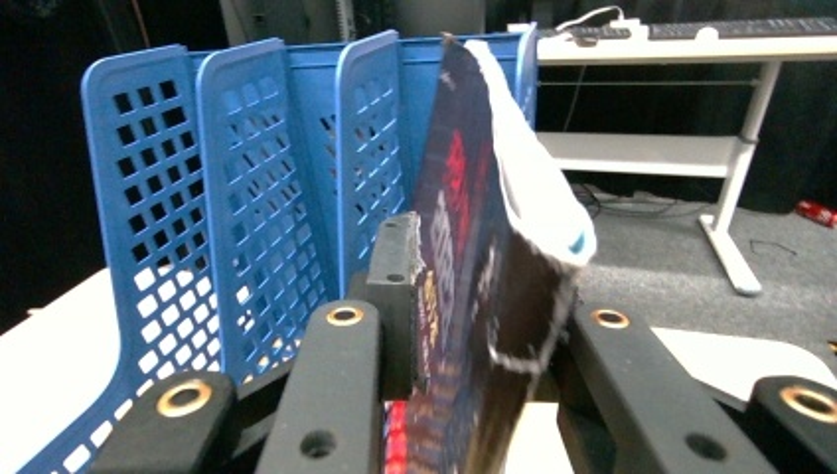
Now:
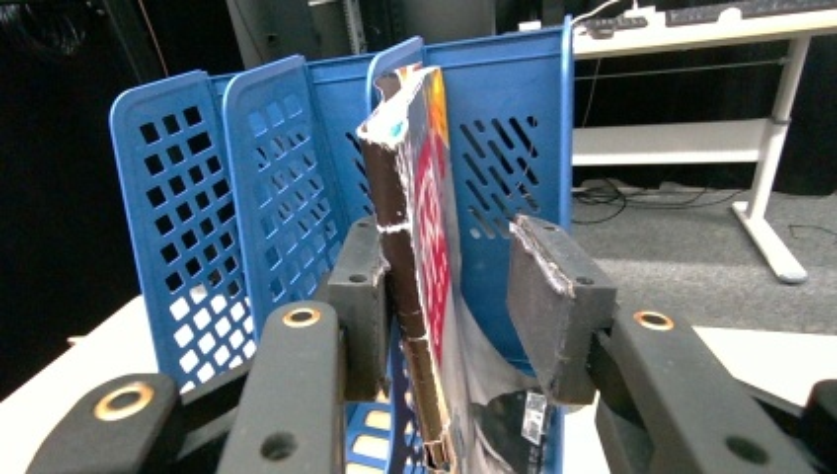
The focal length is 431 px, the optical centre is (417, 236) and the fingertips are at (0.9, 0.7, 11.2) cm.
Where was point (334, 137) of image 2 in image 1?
[308, 121]
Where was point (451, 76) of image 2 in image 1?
[422, 70]
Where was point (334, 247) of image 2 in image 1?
[303, 229]
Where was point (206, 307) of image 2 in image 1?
[172, 279]
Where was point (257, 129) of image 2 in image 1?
[231, 107]
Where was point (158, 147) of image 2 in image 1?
[131, 117]
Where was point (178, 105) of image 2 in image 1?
[154, 78]
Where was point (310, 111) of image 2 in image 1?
[286, 94]
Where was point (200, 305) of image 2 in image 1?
[165, 277]
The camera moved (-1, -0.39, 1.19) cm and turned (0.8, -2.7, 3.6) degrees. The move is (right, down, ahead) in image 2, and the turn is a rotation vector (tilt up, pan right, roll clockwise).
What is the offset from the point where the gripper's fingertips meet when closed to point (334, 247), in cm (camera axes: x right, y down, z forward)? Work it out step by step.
Same point in image 1: (303, 229)
Lens distortion: small
Corrected for the turn = (303, 229) rotated by (-0.8, 2.7, -3.6) degrees = (324, 242)
Shift in x = 324 − 334 = -10 px
Pixels from centre = 324 − 417 = -93 px
Depth = (focal length × move right − pixels from centre × move ahead) ÷ shift = (431 × (-1) − (-93) × 1.19) ÷ (-10) = (-431 − (-110.67)) ÷ (-10) = -320.33 ÷ (-10) = 32.0 cm
Right of the camera = (x − centre x) × depth ÷ focal length = (334 − 417) × 32.0 ÷ 431 = -6.2 cm
Down from the camera = (y − centre y) × depth ÷ focal length = (247 − 236) × 32.0 ÷ 431 = 0.8 cm
From the fingertips = (right, down, depth) − fingertips = (-6.2, 0.8, 32.0) − (0.9, 0.7, 11.2) = (-7.1, 0.1, 20.8) cm
Between the fingers? no
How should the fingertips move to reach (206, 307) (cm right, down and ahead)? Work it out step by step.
Same point in image 1: (172, 279)
Lens distortion: small
Corrected for the turn = (172, 279) rotated by (-0.8, 2.7, -3.6) degrees = (201, 298)
Shift in y = 298 − 307 = -9 px, too small to triangulate
Depth by eye ≈ 31.2 cm
Right of the camera = (x − centre x) × depth ÷ focal length = (206 − 417) × 31.2 ÷ 431 = -15.3 cm
Down from the camera = (y − centre y) × depth ÷ focal length = (307 − 236) × 31.2 ÷ 431 = 5.1 cm
From the fingertips = (right, down, depth) − fingertips = (-15.3, 5.1, 31.2) − (0.9, 0.7, 11.2) = (-16.2, 4.4, 20.0) cm
Between the fingers? no
